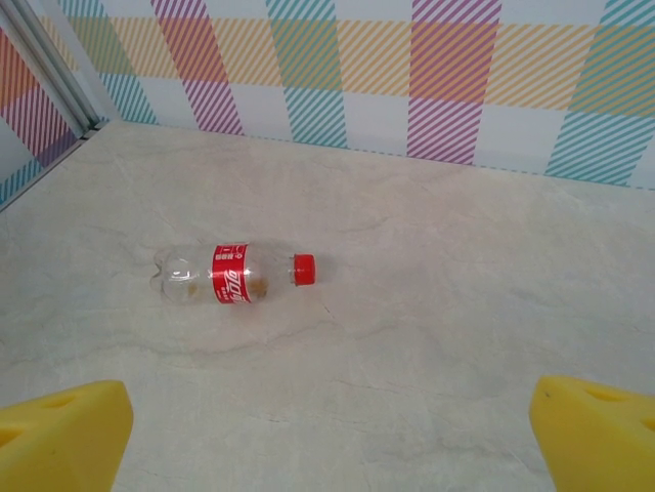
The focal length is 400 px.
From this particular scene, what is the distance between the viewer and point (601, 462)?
72 millimetres

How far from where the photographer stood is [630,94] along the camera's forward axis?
40.3cm

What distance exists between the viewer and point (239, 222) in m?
0.498

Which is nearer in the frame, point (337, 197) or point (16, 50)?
point (337, 197)

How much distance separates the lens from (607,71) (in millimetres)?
396

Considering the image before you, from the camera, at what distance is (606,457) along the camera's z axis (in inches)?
2.77

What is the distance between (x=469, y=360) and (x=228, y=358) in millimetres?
219

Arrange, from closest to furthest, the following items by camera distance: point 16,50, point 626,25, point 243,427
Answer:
point 243,427 → point 626,25 → point 16,50

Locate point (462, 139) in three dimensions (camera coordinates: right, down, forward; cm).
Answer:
(17.7, -13.6, 50.8)

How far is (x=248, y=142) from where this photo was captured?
24.05 inches

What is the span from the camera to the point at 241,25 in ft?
1.659

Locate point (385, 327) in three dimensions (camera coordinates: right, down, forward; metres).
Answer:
(0.059, 0.076, 0.381)

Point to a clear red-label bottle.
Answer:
(230,275)

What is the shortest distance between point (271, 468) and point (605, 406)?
294 millimetres

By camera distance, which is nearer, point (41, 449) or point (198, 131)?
point (41, 449)

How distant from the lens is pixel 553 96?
431 millimetres

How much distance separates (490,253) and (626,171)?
0.665 feet

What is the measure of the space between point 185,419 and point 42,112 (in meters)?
0.630
